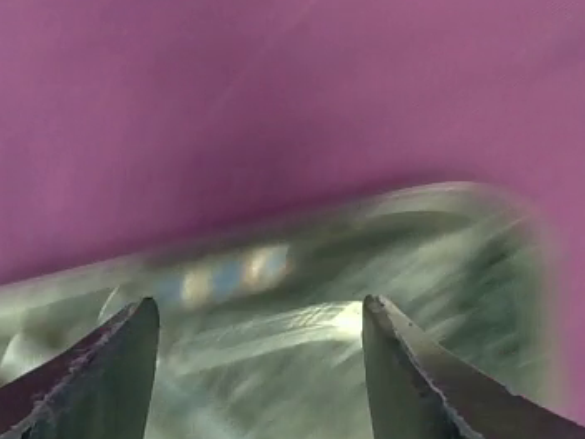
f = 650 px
Compared to the surface at (x=268, y=9), how much farther from the lens is the surface at (x=403, y=182)?
2.2 centimeters.
Compared to the surface at (x=14, y=102), how much farther from the lens is the surface at (x=567, y=288)?
[A] 2.7 centimeters
[B] 9.9 centimeters
[C] 4.2 centimeters
[D] 6.4 centimeters
C
Compared to the surface at (x=313, y=20), how much farther from the lens is the surface at (x=303, y=408)?
[A] 9.5 centimeters
[B] 18.3 centimeters
[C] 4.9 centimeters
C
I want to know how far the surface at (x=376, y=251) is from the camera.
[A] 16.6 centimeters
[B] 6.0 centimeters
[C] 27.6 centimeters
[D] 10.0 centimeters
A
What's the as-the-crow-flies distance from the surface at (x=403, y=182) to the surface at (x=376, y=251)?
2.0 centimeters.
